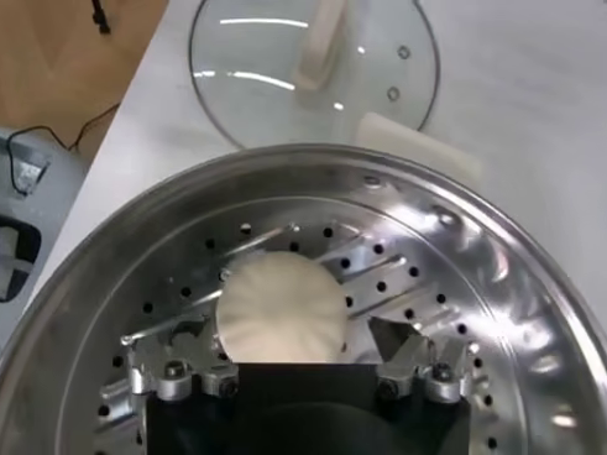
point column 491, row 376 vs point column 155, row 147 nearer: Point column 491, row 376
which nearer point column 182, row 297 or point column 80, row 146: Point column 182, row 297
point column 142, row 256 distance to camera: 9.0 inches
